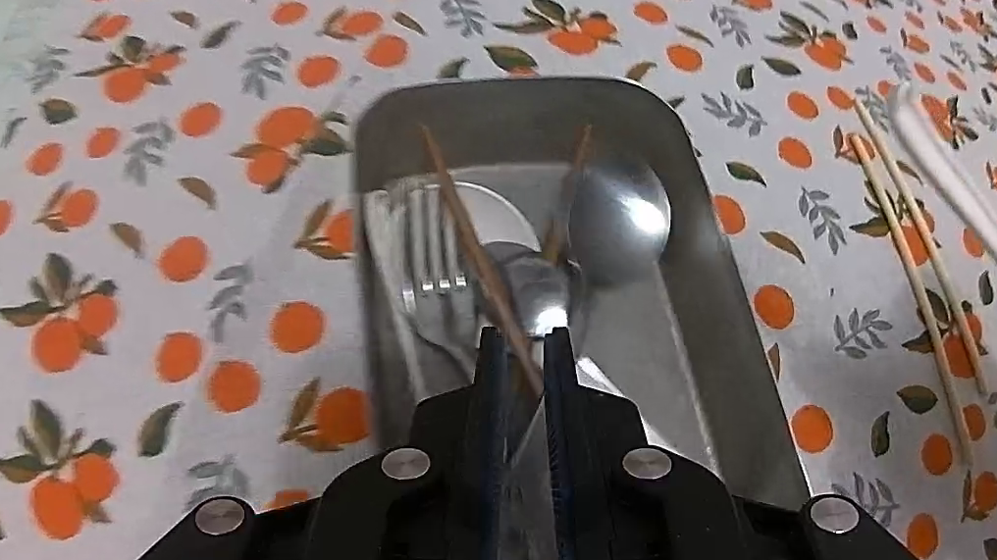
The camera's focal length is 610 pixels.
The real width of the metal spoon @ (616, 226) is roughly 4.0 cm.
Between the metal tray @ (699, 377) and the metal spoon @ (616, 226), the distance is 6.8 cm.
